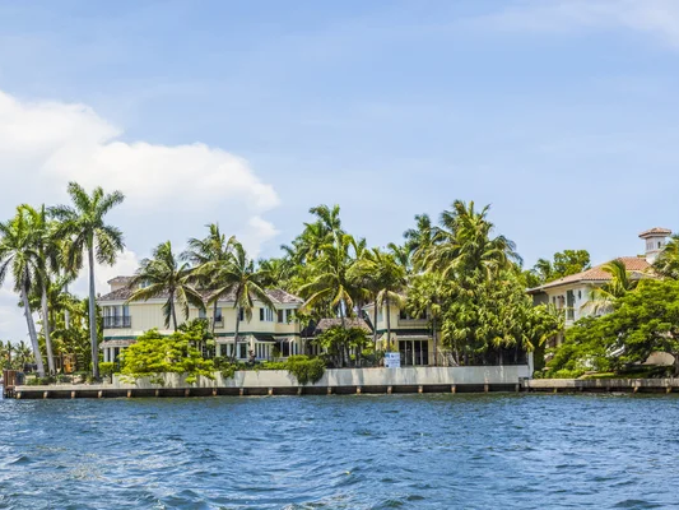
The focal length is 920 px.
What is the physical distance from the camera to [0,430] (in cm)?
3957

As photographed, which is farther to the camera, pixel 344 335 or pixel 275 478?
pixel 344 335

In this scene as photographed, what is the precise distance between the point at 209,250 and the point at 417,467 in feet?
174

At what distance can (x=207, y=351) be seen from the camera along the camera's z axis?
7067 centimetres

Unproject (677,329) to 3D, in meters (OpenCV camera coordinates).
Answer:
(20.68, 4.57, 56.96)

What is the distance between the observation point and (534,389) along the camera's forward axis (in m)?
64.3

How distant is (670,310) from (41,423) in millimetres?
36382

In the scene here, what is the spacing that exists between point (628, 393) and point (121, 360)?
37571 mm

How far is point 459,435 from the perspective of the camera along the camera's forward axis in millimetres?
34600

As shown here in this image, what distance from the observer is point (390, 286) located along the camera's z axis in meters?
71.9

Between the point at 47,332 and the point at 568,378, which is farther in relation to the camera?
the point at 47,332

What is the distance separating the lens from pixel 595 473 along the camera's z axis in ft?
80.0

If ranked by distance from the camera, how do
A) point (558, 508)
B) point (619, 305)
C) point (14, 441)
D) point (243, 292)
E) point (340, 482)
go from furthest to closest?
1. point (243, 292)
2. point (619, 305)
3. point (14, 441)
4. point (340, 482)
5. point (558, 508)

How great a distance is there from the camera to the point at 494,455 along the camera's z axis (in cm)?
2840

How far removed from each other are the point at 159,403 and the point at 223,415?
12870mm

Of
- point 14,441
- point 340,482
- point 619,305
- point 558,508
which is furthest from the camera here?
point 619,305

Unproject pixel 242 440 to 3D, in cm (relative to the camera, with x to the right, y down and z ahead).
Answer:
(-361, 692, 3445)

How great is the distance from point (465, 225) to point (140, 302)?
93.4ft

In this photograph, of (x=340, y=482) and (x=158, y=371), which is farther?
(x=158, y=371)

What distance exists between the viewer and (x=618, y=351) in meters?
64.7

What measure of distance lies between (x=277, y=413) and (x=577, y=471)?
81.5 ft

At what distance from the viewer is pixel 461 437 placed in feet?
110

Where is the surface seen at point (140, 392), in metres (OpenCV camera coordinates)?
(-14.41, 9.93, 66.86)
